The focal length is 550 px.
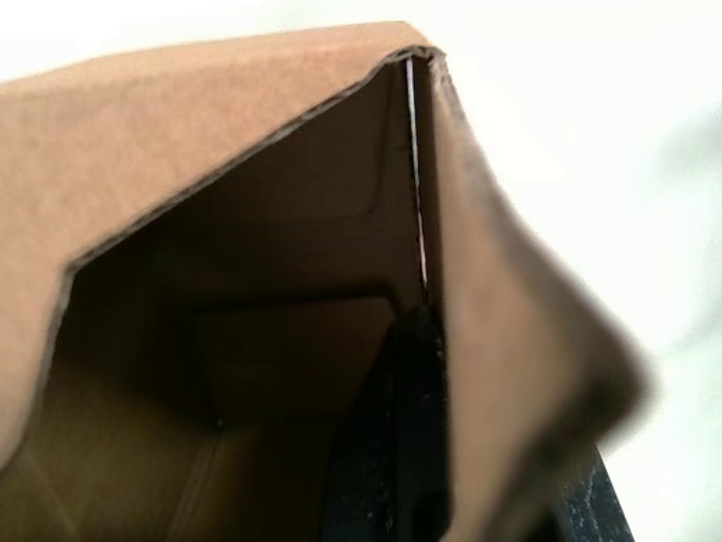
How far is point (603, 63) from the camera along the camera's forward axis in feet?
0.788

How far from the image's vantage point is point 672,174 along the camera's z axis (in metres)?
0.232

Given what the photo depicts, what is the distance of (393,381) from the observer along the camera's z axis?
7.2 cm

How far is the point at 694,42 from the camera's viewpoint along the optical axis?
0.248m

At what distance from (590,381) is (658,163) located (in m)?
0.210

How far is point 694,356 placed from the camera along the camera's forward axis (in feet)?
0.715

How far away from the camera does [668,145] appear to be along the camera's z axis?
0.772ft

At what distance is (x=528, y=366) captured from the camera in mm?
60

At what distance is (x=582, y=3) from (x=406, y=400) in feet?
0.796

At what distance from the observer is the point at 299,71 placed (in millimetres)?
54

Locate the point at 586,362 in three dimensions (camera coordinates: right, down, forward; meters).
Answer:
(0.026, 0.011, 0.062)

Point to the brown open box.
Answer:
[220, 281]

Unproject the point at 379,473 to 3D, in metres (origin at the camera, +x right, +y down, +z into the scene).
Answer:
(0.002, 0.023, 0.062)

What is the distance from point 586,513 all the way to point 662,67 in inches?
9.74
